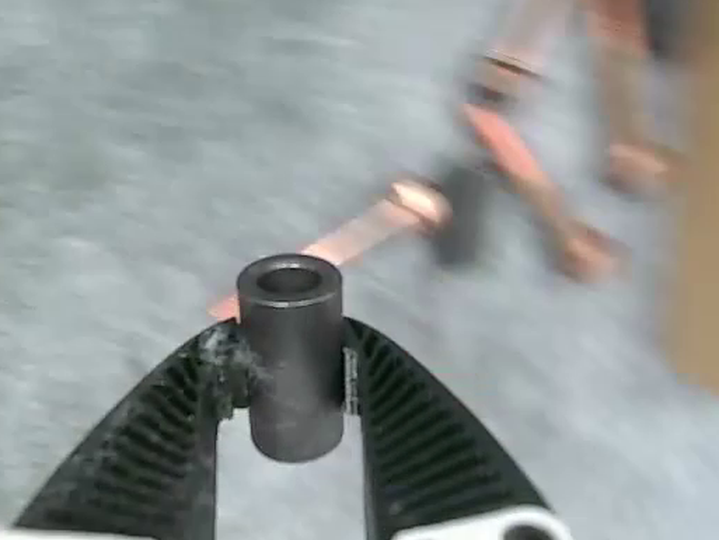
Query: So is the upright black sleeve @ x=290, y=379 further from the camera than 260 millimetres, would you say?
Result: No.
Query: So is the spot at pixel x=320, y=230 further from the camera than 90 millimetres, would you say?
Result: Yes.
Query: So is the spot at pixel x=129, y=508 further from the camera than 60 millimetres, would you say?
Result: Yes.
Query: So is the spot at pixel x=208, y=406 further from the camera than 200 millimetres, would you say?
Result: No.
